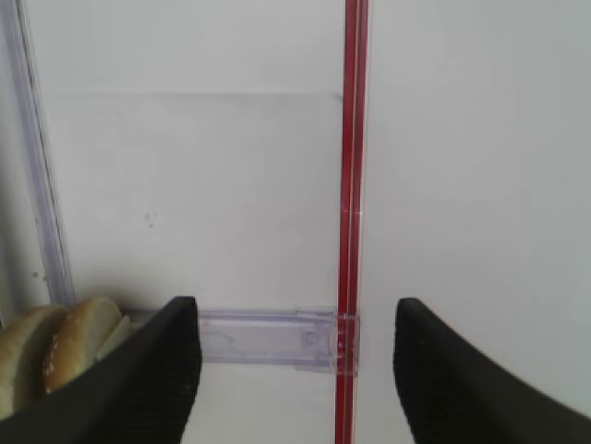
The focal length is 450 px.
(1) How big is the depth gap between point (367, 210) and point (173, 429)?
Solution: 138mm.
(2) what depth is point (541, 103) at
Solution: 216mm.
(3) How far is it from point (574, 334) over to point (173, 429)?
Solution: 238mm.
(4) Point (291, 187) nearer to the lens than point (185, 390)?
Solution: No.
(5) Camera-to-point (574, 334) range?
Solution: 253mm.
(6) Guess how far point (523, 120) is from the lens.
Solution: 218mm.
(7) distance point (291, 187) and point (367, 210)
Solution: 42mm.
